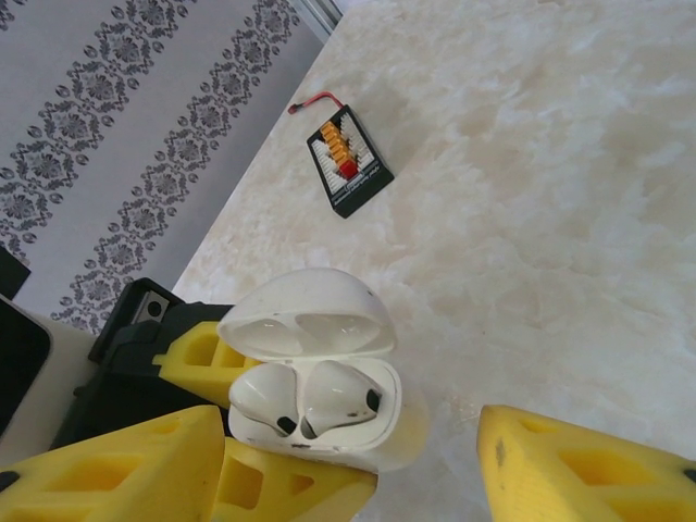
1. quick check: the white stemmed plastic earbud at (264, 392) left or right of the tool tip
Confirmed: left.
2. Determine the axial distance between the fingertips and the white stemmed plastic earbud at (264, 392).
Roughly 0.8 cm ahead of the tips.
